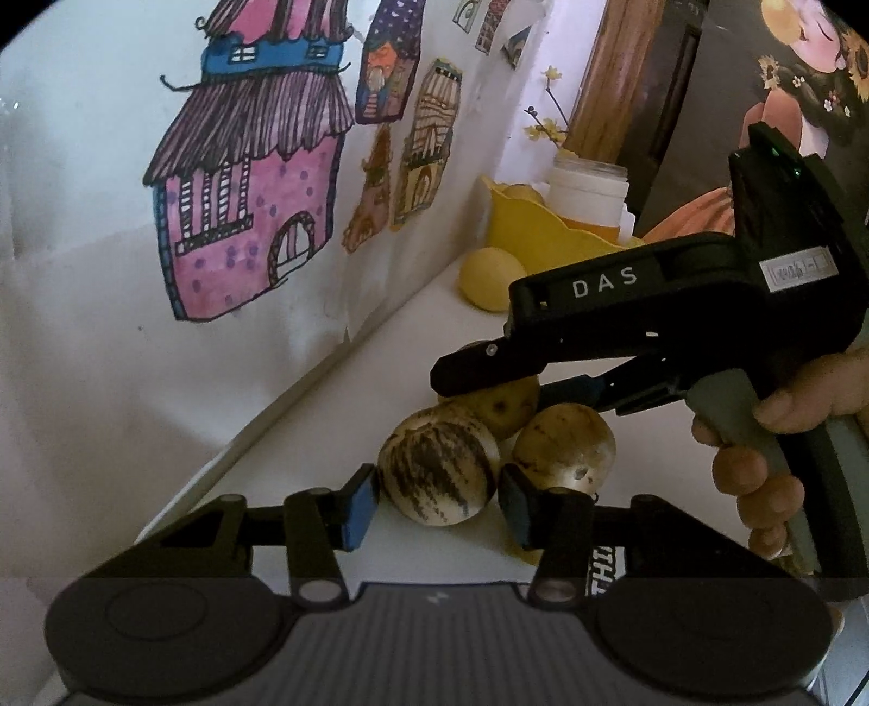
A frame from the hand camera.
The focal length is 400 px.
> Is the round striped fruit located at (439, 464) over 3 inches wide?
no
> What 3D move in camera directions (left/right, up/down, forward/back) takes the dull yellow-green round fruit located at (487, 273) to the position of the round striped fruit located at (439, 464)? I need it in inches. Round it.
2 inches to the left; 5 inches down; 8 inches back
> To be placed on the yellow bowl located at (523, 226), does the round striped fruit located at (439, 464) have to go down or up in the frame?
up
